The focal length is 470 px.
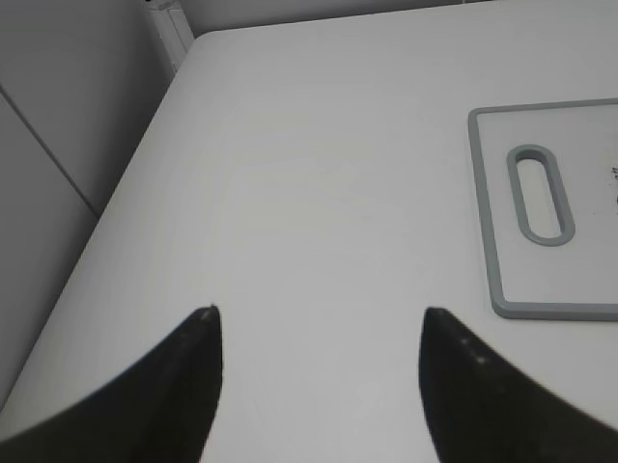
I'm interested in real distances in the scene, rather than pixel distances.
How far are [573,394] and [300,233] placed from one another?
0.762ft

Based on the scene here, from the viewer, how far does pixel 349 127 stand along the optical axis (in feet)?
1.637

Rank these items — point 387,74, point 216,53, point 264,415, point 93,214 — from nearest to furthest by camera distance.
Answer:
point 264,415 → point 93,214 → point 387,74 → point 216,53

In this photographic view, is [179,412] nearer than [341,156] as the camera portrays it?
Yes

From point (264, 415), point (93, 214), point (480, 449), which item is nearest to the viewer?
point (480, 449)

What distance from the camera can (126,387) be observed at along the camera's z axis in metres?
0.081

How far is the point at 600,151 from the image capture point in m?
0.410

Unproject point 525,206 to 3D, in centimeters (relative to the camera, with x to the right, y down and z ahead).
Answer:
(17.6, -0.8, 39.3)

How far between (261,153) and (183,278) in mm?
158

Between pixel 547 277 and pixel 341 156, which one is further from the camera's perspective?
pixel 341 156

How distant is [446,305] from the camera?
1.158 feet

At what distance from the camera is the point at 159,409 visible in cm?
7.9

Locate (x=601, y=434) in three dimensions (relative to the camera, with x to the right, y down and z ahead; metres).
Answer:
(0.041, 0.031, 0.067)

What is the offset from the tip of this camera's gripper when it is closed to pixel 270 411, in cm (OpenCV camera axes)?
(-3.0, 10.1, 20.8)

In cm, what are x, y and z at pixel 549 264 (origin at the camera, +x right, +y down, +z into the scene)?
(17.7, 3.5, 35.4)

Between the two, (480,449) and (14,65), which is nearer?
(480,449)

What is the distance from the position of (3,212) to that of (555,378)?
0.431 metres

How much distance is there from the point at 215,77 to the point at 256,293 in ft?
1.098

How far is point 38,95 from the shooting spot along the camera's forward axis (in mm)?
443

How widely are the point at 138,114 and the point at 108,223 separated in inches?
7.64

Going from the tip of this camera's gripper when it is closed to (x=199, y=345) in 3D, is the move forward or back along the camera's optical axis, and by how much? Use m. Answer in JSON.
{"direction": "back", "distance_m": 0.021}

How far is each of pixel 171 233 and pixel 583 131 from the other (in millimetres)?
389

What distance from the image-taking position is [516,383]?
3.26 inches

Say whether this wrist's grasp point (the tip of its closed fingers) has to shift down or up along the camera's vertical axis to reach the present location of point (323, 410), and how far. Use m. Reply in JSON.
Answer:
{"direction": "down", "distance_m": 0.098}

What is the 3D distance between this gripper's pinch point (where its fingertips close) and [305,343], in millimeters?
242

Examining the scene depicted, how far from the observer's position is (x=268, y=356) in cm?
35.3

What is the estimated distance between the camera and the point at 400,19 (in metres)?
0.611
